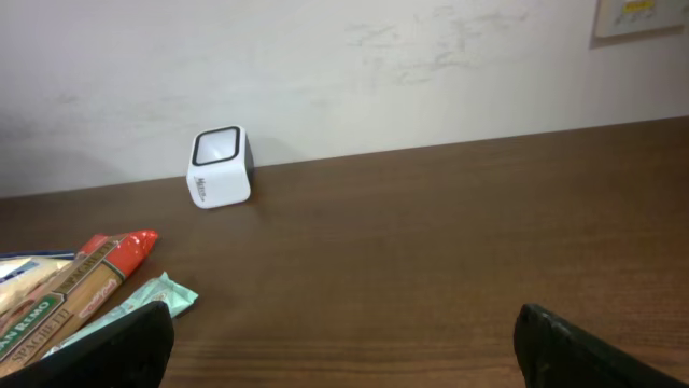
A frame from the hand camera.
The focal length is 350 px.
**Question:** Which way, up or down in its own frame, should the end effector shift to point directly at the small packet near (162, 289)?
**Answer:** You'd move down.

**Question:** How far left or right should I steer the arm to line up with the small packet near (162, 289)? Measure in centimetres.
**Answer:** 17.3 cm to the left, roughly.

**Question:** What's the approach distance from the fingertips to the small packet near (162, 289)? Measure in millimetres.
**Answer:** Around 191 mm forward.

